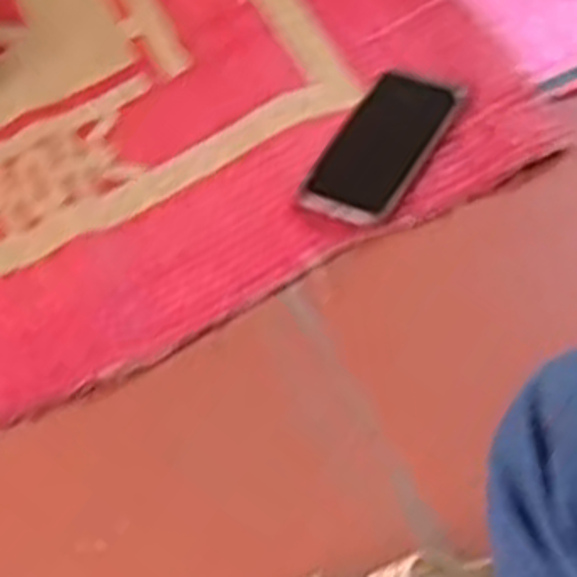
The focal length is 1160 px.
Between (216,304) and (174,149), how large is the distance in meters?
0.160

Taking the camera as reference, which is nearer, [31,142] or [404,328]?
[404,328]

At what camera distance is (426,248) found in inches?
32.87

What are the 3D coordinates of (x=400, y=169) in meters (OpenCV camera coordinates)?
(0.085, -0.090, 0.869)

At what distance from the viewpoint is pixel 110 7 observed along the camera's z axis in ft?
3.416

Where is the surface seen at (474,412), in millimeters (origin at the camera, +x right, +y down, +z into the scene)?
(124, 82, 769)

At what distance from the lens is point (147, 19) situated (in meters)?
1.021

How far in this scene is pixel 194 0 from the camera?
102.3cm

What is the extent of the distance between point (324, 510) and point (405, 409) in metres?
0.091

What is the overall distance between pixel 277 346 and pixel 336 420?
0.070 m

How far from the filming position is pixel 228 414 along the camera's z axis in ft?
2.550

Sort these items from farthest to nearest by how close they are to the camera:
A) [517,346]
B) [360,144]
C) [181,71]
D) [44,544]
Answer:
[181,71] > [360,144] > [517,346] > [44,544]

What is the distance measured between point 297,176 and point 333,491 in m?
0.255

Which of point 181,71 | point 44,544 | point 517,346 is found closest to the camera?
point 44,544

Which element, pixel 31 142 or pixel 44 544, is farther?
pixel 31 142

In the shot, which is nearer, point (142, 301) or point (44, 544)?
point (44, 544)

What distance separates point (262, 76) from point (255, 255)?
7.37 inches

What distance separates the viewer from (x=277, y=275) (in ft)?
2.752

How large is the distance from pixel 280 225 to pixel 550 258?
199 mm

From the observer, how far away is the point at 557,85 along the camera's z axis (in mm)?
902

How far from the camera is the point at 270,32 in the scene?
987mm

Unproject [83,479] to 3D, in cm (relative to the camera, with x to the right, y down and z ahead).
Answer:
(-12.9, 12.0, 74.5)

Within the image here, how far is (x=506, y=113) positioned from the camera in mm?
897
